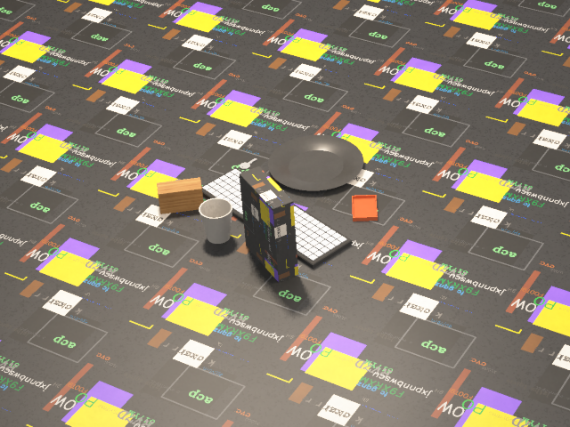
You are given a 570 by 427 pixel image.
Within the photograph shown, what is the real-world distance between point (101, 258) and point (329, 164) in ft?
2.148

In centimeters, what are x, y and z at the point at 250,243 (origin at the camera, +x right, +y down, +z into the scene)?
(-8.2, 7.2, 351.5)

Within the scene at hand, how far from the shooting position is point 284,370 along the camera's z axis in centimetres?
320.2

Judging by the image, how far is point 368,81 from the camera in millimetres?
4101

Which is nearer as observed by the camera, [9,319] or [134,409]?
[134,409]

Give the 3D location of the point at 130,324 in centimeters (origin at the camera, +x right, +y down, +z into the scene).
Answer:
(-35.3, 25.3, 335.2)

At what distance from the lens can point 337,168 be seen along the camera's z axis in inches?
148.63

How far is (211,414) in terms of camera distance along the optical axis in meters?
3.110

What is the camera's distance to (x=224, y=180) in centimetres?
374.5

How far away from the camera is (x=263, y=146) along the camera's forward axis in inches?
152.79

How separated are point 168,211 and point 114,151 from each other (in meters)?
0.325

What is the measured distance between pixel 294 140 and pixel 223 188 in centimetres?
26.4

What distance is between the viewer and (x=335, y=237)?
11.589 ft

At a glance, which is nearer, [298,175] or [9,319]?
[9,319]

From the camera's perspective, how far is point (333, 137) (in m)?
3.866

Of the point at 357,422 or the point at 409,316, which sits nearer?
the point at 357,422

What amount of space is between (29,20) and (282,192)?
147.5cm
